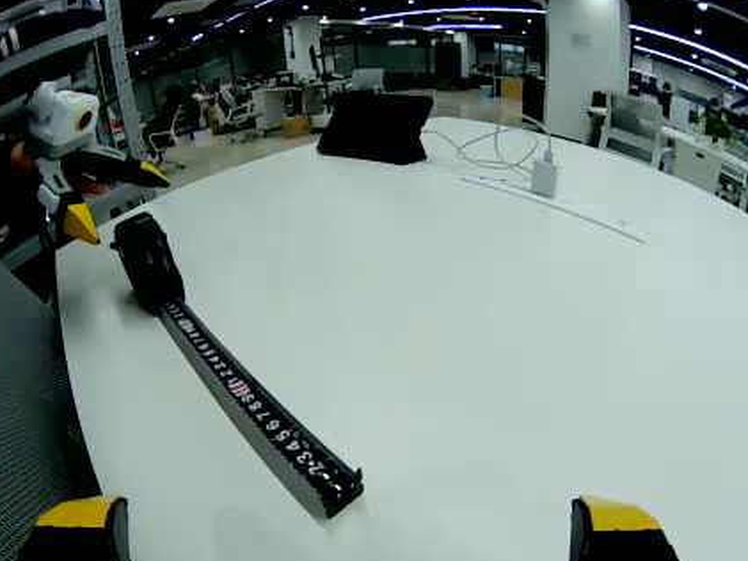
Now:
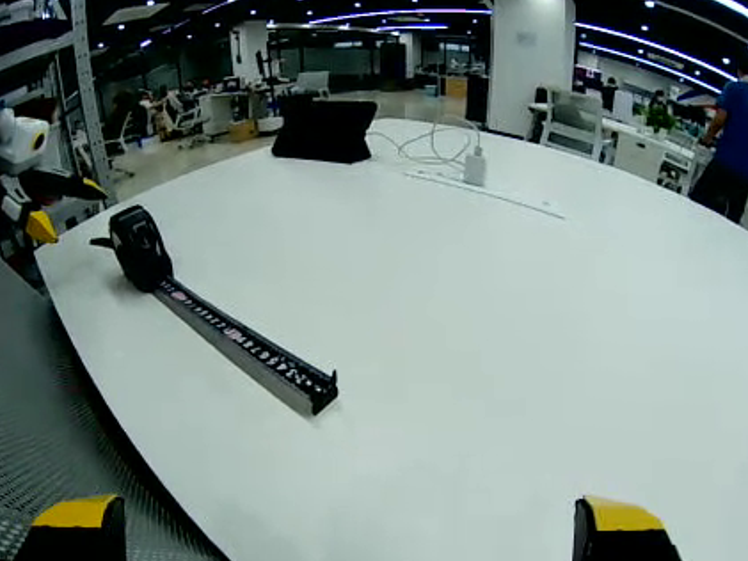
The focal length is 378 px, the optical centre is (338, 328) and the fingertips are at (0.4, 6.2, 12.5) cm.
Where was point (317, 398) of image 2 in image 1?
[334, 499]
